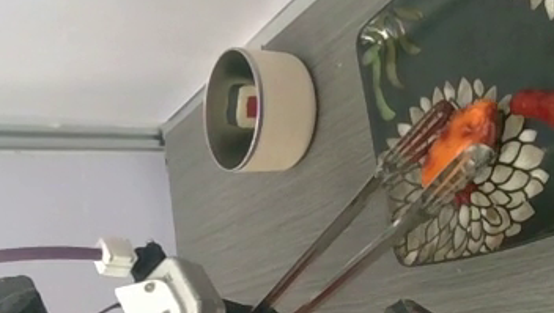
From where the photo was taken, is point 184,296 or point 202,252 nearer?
point 184,296

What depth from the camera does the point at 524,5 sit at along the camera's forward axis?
16.95 inches

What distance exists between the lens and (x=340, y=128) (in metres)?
0.608

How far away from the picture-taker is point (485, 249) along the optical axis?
0.432 meters

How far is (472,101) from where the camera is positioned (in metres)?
0.464

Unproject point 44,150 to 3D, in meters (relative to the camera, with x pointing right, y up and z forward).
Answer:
(-0.334, 0.009, 0.961)

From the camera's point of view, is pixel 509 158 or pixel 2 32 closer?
pixel 509 158

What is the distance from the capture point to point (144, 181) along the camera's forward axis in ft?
3.370

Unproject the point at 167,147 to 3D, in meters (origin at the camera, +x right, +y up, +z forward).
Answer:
(-0.157, 0.012, 0.969)

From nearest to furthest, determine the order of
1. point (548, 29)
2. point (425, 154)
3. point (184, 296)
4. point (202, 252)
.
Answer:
point (184, 296), point (548, 29), point (425, 154), point (202, 252)

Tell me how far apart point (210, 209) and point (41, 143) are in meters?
0.284

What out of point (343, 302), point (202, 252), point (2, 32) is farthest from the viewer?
point (202, 252)

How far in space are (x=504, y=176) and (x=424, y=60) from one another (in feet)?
0.362

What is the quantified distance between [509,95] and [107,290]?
682 millimetres

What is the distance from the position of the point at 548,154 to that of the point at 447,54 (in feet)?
0.358

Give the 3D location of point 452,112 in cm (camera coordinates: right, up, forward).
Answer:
(11.8, 2.9, 48.0)

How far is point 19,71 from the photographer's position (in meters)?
0.771

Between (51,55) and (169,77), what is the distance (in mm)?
154

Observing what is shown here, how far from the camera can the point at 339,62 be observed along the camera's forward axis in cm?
61.0

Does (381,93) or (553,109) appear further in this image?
(381,93)

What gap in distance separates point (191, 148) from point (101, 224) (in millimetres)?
199

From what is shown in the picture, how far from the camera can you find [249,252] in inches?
29.52

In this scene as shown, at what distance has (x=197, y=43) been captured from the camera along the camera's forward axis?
2.526 feet
